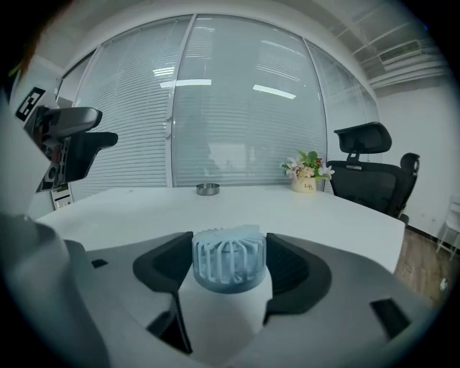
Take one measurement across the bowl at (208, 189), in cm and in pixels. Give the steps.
Real size ≈ 9.6 cm
Edges: (195, 189), (219, 189)
Apparent size = 219 - 195 = 24 px
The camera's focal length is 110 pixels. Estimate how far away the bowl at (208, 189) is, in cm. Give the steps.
Depth = focal length × real size / apparent size = 110 × 9.6 / 24 = 44.0 cm
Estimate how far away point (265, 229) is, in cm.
20.6
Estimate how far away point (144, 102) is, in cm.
44.4
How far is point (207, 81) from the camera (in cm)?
47.9
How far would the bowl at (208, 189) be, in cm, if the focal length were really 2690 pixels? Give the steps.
Depth = focal length × real size / apparent size = 2690 × 9.6 / 24 = 1076.0 cm
